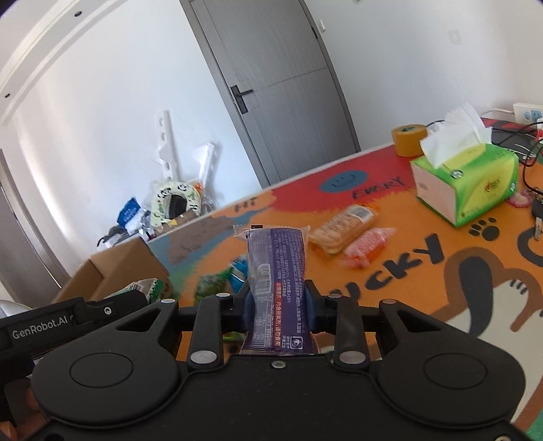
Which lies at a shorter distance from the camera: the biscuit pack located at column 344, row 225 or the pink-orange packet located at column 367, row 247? pink-orange packet
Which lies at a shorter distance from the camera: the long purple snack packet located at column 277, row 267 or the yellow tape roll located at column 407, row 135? long purple snack packet
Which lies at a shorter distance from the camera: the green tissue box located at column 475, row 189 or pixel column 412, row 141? green tissue box located at column 475, row 189
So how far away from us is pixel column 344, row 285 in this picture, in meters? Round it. 0.25
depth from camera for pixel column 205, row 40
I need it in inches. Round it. 58
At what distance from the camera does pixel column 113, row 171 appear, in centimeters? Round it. 183
